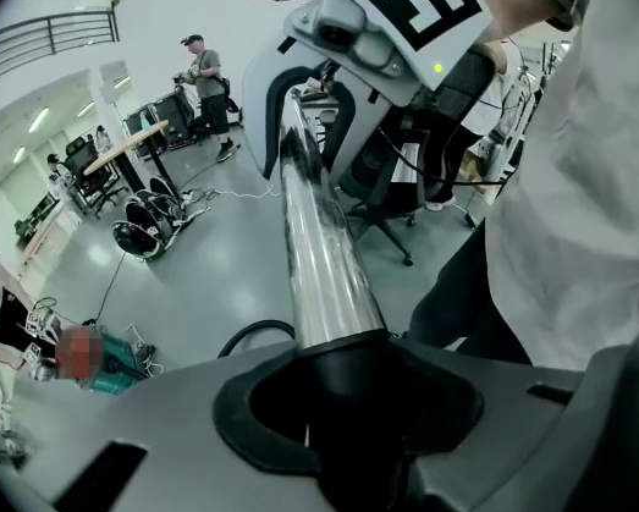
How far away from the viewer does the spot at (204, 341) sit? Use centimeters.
88.6 centimeters
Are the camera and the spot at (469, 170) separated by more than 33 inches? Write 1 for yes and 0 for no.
1
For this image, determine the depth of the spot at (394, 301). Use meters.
0.934 meters
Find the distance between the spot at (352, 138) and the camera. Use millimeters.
129 millimeters
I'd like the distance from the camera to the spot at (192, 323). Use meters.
0.949 meters
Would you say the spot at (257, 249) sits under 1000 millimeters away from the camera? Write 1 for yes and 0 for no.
0
